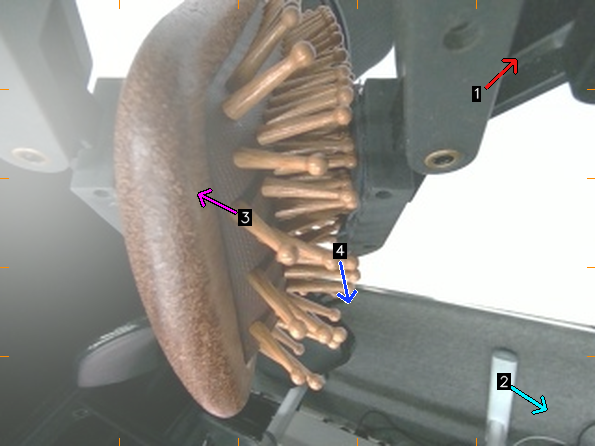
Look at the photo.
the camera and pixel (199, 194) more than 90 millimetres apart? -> no
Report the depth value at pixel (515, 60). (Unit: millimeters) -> 68 millimetres
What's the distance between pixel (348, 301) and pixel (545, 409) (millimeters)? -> 727 millimetres
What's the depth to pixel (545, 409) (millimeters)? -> 1340 millimetres
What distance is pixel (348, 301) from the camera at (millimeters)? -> 1521 millimetres
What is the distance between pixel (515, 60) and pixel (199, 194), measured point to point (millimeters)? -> 57 millimetres
